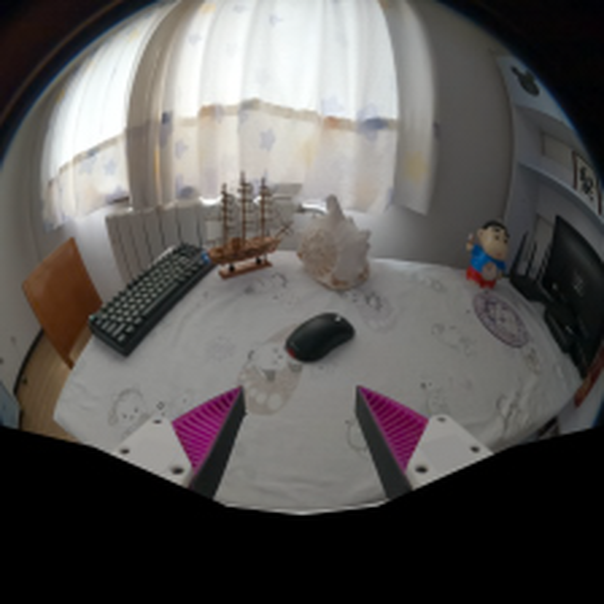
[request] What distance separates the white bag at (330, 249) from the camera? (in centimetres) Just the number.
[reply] 50.5
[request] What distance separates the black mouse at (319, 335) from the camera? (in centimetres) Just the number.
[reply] 37.0
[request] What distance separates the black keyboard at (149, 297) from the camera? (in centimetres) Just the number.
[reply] 39.5
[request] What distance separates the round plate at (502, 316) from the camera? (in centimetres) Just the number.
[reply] 48.1
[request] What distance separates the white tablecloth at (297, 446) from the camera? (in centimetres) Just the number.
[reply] 24.9
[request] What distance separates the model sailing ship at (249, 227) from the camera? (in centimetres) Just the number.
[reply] 49.6
